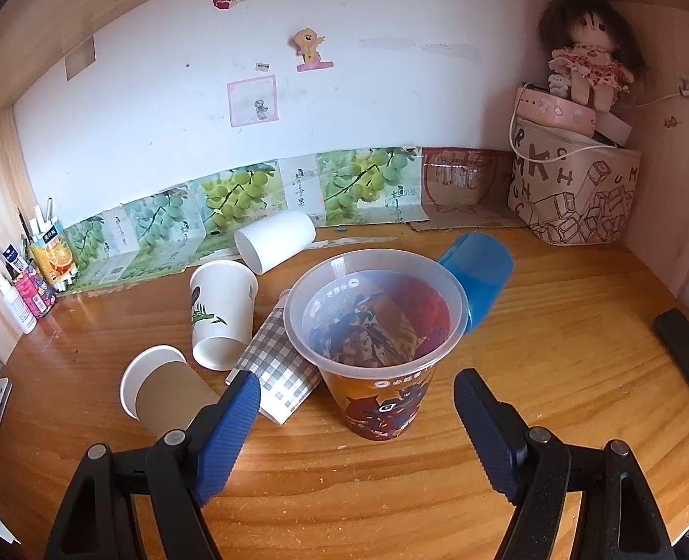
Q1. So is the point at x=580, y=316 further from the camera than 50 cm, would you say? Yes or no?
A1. No

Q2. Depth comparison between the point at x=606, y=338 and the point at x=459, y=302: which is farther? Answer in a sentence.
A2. Between the point at x=606, y=338 and the point at x=459, y=302, the object deeper in the scene is the point at x=606, y=338.

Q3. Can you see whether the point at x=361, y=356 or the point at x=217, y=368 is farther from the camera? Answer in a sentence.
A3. Checking the point at x=361, y=356 against the point at x=217, y=368, the farther from the camera turns out to be the point at x=217, y=368.

